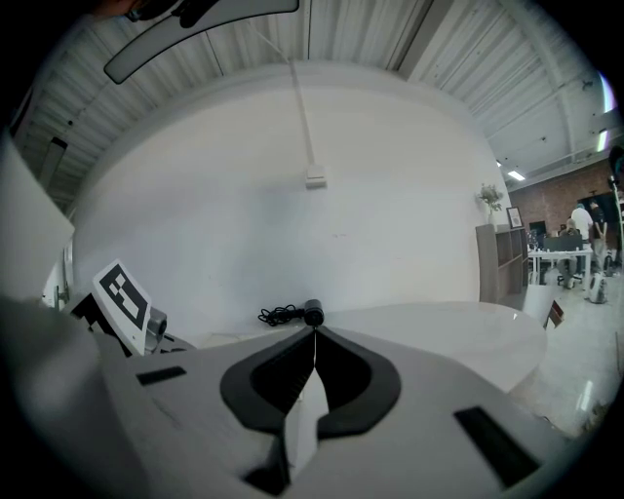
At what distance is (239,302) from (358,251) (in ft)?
1.789

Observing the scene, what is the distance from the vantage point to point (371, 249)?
1.979 feet

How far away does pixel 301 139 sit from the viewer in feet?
2.008

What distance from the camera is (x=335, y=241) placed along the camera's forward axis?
597mm

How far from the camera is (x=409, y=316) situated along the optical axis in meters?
0.445

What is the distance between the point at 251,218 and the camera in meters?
0.586

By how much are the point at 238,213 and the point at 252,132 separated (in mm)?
454

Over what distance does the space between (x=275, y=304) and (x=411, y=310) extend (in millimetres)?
546

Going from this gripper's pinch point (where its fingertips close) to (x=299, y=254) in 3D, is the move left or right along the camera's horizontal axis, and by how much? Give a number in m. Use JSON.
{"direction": "left", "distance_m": 0.048}

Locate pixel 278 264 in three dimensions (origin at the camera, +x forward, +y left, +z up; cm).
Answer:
(58.2, 14.1, -5.6)

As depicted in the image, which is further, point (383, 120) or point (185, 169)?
point (383, 120)

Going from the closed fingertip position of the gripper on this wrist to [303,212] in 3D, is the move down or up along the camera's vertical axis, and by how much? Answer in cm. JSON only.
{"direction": "up", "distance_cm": 21.0}

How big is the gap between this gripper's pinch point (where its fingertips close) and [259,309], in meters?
0.545

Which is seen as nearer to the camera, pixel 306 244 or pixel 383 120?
pixel 306 244

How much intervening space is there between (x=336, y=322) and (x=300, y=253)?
0.295 m

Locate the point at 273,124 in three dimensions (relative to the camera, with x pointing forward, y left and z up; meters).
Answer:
(0.612, 0.207, 0.657)

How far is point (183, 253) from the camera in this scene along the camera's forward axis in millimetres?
566

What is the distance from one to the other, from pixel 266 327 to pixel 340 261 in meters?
0.418

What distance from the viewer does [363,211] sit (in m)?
0.609

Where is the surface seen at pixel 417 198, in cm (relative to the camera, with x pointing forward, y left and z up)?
(62.9, -52.5, 26.5)

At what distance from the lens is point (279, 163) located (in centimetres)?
60.2

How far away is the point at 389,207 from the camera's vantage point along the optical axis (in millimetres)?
617

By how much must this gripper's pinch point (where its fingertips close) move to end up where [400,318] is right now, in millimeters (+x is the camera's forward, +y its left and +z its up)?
(344, -313, -185)

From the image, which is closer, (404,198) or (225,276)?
(225,276)

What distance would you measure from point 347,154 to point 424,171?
45.3 centimetres
